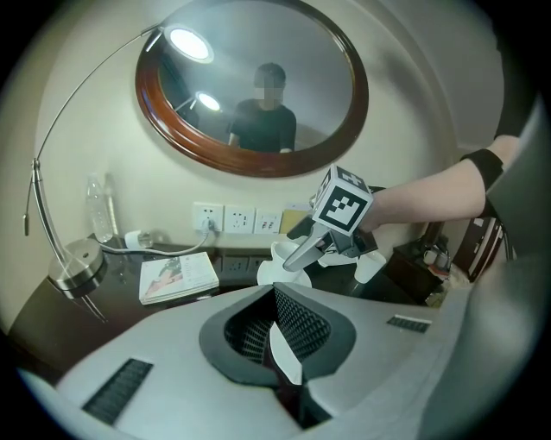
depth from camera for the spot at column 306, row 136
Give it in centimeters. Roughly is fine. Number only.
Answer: 35
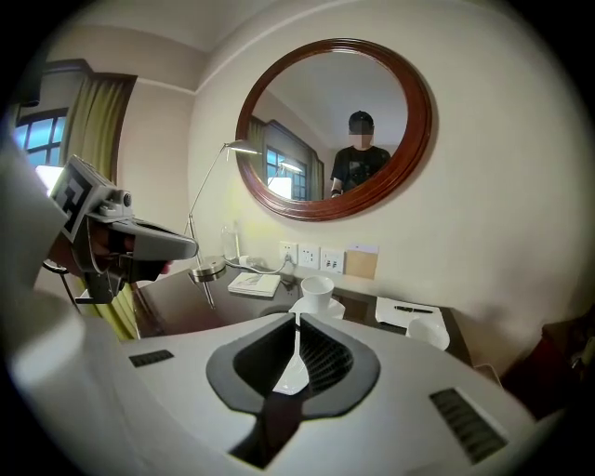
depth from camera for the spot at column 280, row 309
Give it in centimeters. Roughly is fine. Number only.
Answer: 39
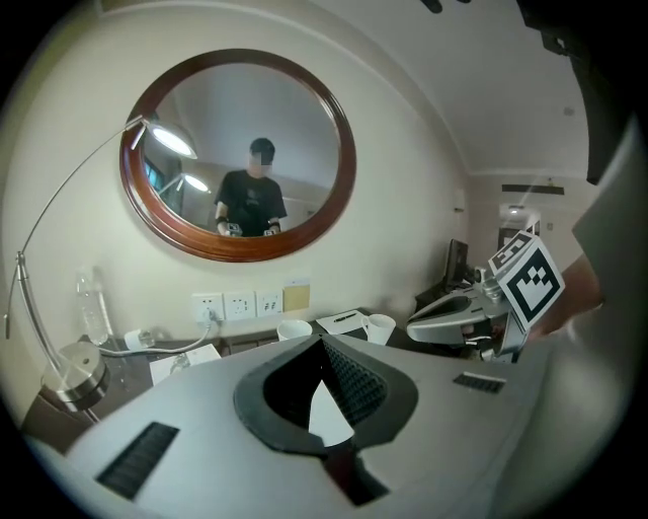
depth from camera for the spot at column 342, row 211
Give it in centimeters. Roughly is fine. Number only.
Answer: 58
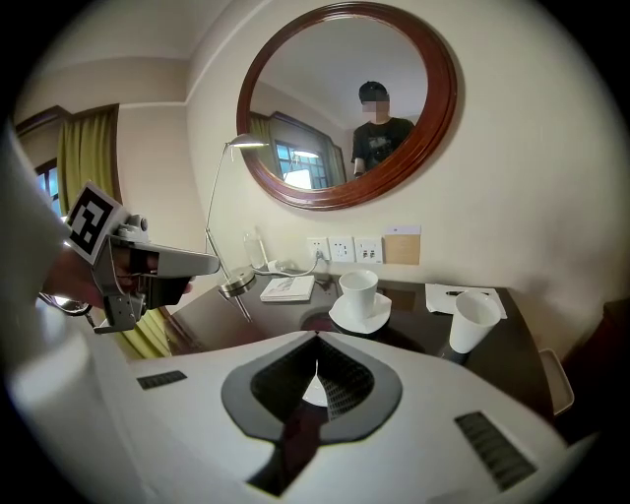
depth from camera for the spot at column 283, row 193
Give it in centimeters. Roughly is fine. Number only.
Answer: 52
